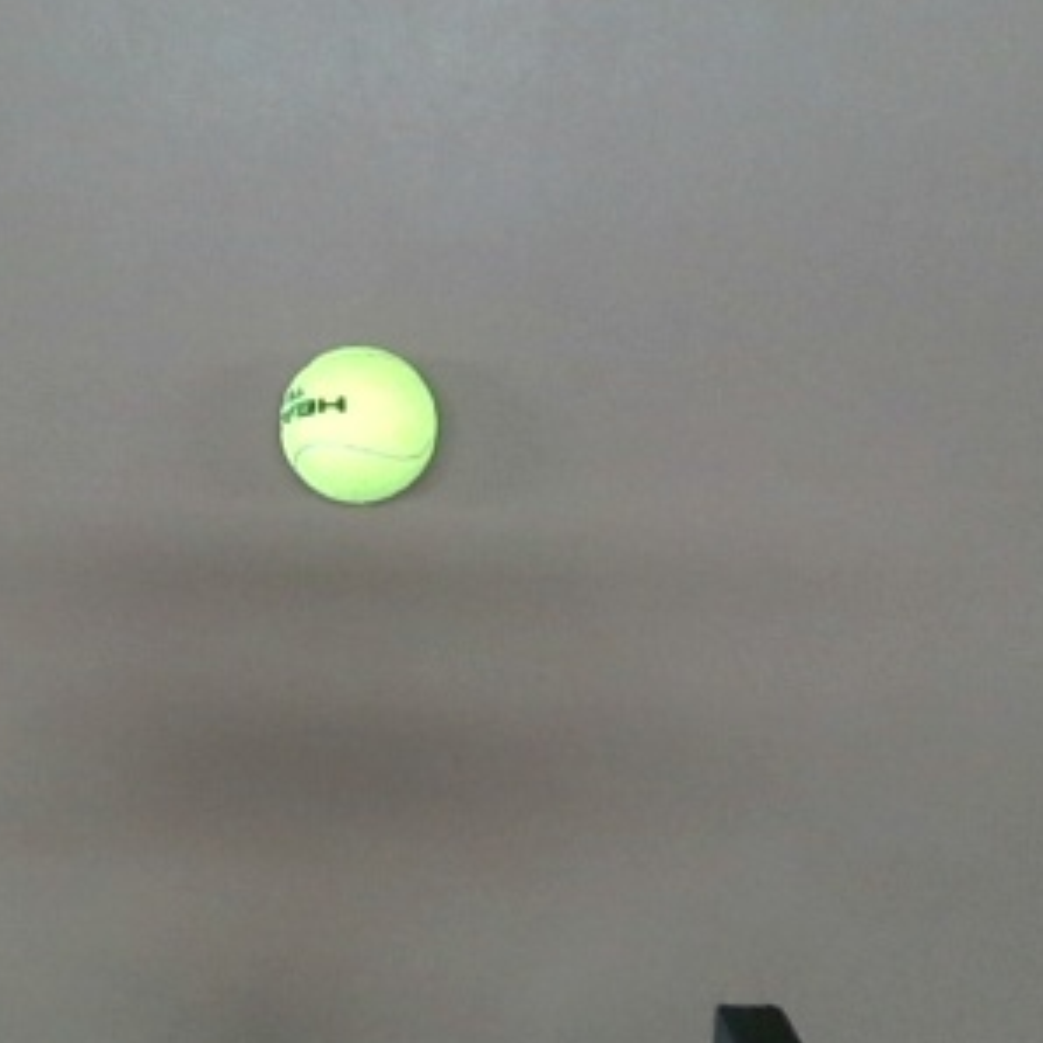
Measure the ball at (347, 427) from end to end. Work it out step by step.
Physical size ≈ 6.6 cm
Edges: (278, 427), (439, 427)
Size in pixels = 439 − 278 = 161 px
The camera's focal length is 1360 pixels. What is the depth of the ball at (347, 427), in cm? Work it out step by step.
Depth = focal length × physical size / size in pixels = 1360 × 6.6 / 161 = 55.8 cm
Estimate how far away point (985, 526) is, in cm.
60.8
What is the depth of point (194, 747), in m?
0.638
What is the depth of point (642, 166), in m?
0.578
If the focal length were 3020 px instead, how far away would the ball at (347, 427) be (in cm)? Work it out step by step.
Depth = focal length × physical size / size in pixels = 3020 × 6.6 / 161 = 123.8 cm
